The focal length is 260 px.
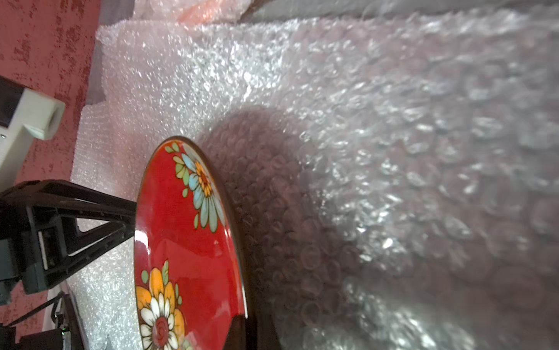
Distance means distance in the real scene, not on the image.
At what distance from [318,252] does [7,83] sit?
0.782 ft

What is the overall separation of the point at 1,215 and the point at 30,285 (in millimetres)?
51

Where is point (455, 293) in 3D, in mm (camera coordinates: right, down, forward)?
(54, 35, 88)

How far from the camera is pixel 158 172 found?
16.6cm

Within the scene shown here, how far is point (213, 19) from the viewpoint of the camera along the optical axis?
160mm

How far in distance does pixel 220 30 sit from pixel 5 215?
0.642 feet

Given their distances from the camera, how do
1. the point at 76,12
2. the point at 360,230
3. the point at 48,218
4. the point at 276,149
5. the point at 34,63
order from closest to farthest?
1. the point at 360,230
2. the point at 276,149
3. the point at 48,218
4. the point at 34,63
5. the point at 76,12

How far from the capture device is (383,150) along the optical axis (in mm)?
106

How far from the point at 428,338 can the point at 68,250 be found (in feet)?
0.801

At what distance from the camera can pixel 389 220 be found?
10.2 centimetres

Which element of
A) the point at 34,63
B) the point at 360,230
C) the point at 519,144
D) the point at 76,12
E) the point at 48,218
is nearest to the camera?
the point at 519,144

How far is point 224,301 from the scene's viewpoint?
4.95 inches

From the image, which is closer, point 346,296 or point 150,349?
point 346,296

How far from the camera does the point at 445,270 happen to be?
0.090 m

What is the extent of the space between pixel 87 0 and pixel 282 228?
2.345 ft

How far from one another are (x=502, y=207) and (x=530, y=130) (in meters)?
0.021

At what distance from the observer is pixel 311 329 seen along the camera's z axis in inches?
4.58

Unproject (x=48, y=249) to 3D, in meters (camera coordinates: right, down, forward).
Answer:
(-0.175, 0.052, 0.172)

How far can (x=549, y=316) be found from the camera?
0.076 metres

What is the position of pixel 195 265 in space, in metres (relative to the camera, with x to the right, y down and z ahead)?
(-0.051, 0.051, 0.150)

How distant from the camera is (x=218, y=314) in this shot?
129 millimetres

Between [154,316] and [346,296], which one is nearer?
[346,296]

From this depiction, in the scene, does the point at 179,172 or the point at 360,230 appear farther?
the point at 179,172
